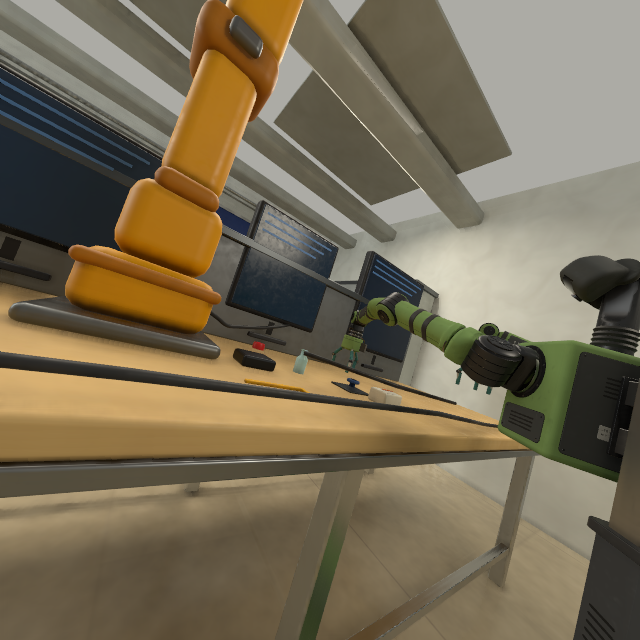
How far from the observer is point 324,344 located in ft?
5.925

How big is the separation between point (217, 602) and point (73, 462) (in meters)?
1.079

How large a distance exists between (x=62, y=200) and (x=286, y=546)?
1809 millimetres

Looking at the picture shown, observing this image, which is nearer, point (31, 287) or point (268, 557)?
point (31, 287)

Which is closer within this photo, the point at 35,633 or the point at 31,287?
the point at 35,633

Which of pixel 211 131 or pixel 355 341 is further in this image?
pixel 355 341

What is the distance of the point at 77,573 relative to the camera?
85.4 cm

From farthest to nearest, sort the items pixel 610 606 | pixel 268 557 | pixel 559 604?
pixel 559 604 → pixel 268 557 → pixel 610 606

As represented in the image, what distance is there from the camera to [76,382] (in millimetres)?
341

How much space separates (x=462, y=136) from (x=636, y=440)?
10.369ft

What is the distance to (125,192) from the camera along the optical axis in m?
1.071

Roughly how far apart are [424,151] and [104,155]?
2.777m

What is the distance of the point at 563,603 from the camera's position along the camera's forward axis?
1.426m

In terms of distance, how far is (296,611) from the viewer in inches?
22.31

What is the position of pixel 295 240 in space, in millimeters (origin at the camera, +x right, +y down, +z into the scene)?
(-153, -497, 1550)

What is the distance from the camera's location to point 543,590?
58.22 inches

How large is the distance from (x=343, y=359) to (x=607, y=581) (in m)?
1.590

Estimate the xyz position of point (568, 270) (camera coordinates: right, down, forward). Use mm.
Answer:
(564, -112, 563)

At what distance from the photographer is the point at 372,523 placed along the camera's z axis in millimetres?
1590

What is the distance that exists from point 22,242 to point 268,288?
0.990 m

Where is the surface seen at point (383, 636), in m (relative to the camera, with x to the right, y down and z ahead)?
(0.194, 0.965, 0.756)

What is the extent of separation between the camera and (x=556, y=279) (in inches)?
103.81

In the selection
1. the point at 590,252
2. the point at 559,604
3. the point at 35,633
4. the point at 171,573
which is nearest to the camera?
the point at 35,633
